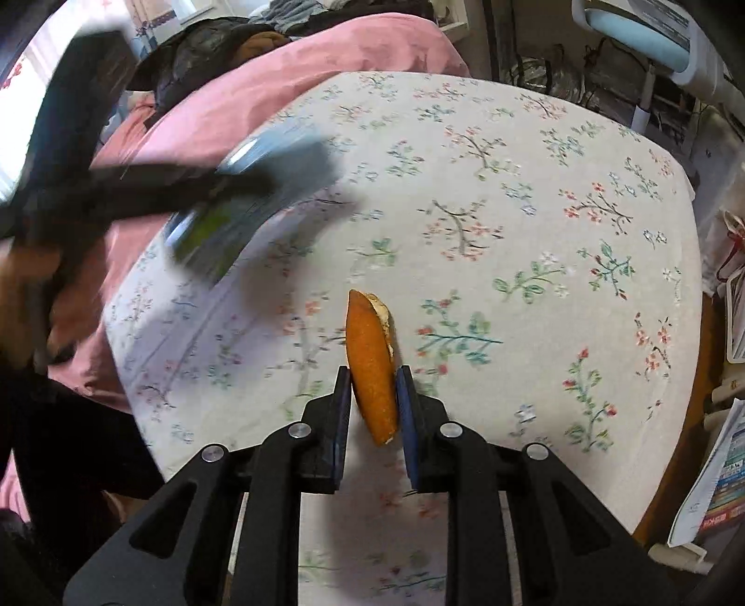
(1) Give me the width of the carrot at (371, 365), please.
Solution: 18 mm
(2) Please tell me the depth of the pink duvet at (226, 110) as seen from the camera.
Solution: 318 mm
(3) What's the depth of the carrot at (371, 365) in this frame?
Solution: 115 mm
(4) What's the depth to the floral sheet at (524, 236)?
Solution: 151 mm
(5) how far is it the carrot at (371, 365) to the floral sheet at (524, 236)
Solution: 118 mm
